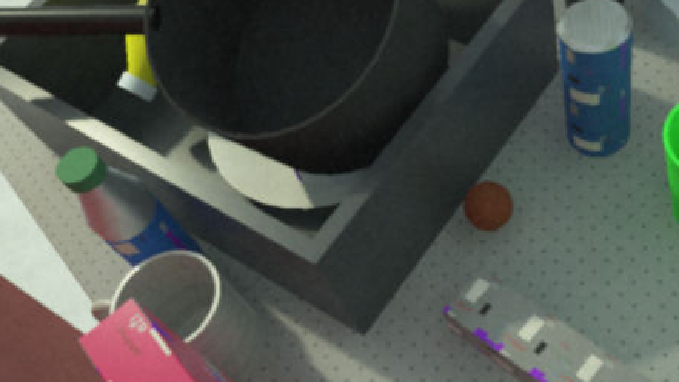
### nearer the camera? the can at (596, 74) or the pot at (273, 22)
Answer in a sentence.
The can sits closer.

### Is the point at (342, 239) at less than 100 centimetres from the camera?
Yes.

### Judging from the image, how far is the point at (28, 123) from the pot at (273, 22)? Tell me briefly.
roughly 25.5 centimetres

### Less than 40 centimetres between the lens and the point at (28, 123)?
No.

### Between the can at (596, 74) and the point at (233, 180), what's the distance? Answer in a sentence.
My estimate is 32.6 centimetres.

